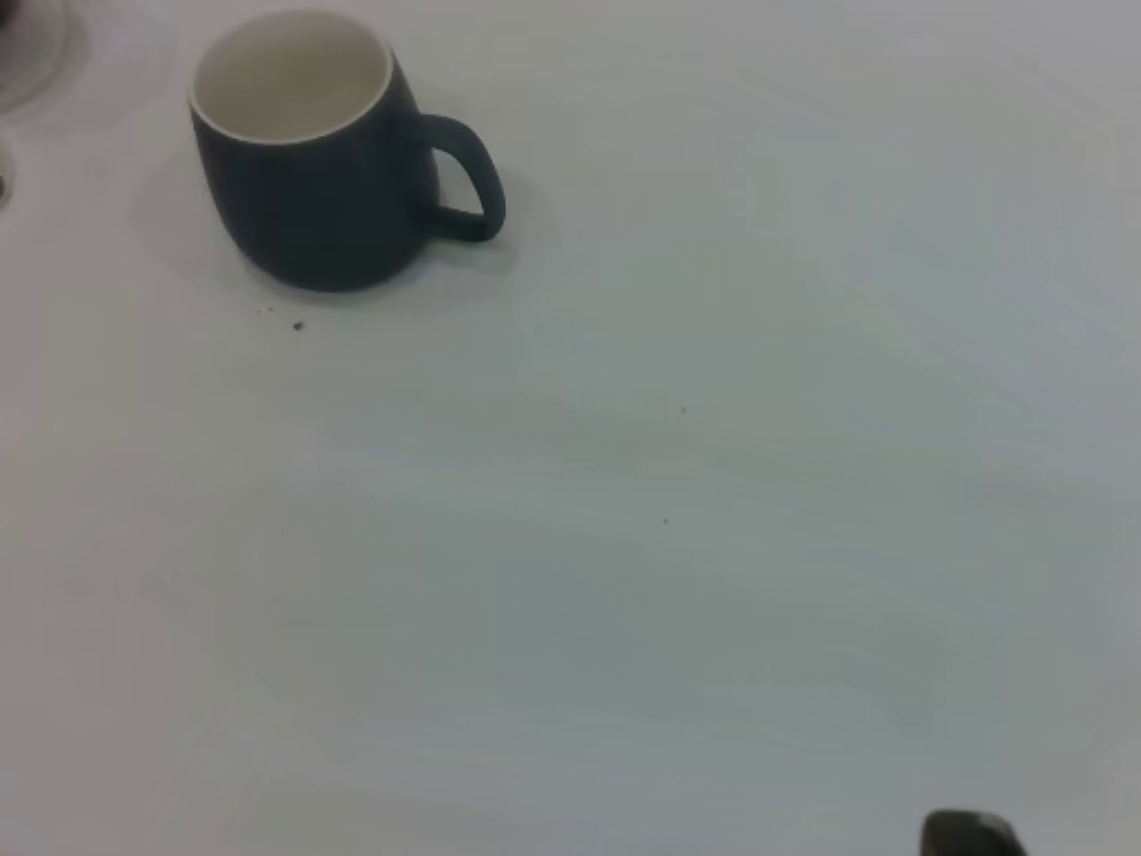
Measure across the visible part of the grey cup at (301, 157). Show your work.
Actual size ≈ 9.2 cm
Edges: (212, 194), (418, 110)
Size in the image = √((418 − 212)² + (194 − 110)²) = 222 px
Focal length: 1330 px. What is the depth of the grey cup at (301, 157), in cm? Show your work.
Depth = focal length × actual size ÷ size in the image = 1330 × 9.2 ÷ 222 = 55.1 cm
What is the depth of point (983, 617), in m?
0.507
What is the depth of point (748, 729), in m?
0.487
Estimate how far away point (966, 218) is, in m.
0.601
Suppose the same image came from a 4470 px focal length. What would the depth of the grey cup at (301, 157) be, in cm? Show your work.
Depth = focal length × actual size ÷ size in the image = 4470 × 9.2 ÷ 222 = 185.2 cm
